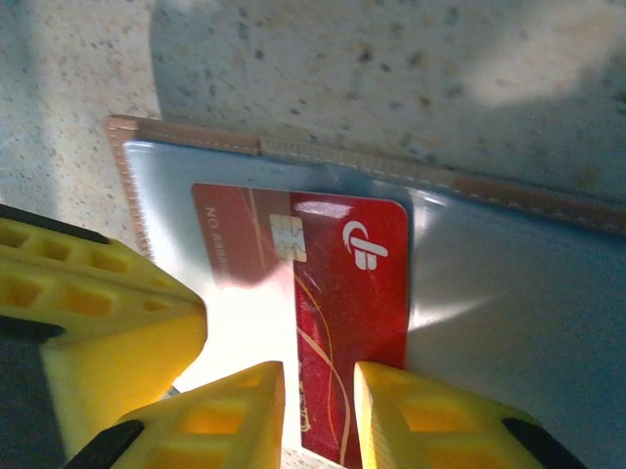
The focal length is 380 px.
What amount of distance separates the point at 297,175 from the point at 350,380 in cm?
5.3

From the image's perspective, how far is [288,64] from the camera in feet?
0.256

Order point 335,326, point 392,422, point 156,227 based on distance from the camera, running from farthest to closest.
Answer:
point 156,227 → point 335,326 → point 392,422

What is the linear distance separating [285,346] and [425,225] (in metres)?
0.057

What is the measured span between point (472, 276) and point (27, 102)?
0.667 ft

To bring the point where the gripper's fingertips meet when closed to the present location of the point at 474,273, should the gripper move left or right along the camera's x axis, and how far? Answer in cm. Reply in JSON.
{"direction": "right", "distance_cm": 2.7}

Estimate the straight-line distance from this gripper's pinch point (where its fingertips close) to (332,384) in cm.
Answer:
0.8

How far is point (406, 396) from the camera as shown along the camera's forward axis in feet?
0.234

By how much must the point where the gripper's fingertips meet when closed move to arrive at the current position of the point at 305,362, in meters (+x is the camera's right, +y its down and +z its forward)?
(-0.004, -0.001, 0.010)

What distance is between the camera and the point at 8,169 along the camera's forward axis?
9.39 inches

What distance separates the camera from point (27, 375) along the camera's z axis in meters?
0.069

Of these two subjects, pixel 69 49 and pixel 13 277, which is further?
pixel 69 49

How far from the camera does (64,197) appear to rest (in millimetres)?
195

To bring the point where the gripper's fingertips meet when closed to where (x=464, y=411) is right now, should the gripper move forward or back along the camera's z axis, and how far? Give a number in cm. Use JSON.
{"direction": "back", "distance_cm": 2.7}

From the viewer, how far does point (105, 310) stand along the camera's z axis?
8.8 centimetres

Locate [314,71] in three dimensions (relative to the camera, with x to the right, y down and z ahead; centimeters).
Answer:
(0.0, -3.3, 7.5)

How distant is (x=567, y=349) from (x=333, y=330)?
4.7 cm

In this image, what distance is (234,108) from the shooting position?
0.303 ft

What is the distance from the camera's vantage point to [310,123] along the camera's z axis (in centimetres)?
8.0

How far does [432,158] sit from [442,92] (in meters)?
0.011

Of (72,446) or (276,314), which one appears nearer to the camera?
(72,446)

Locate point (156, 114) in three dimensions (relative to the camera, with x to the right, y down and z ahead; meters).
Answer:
(-0.047, -0.037, 0.114)

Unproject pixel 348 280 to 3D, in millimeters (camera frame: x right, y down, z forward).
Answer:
(7, 9, 82)

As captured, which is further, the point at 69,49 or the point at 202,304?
the point at 69,49

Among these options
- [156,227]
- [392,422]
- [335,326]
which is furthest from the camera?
[156,227]

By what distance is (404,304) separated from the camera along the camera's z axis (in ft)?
0.253
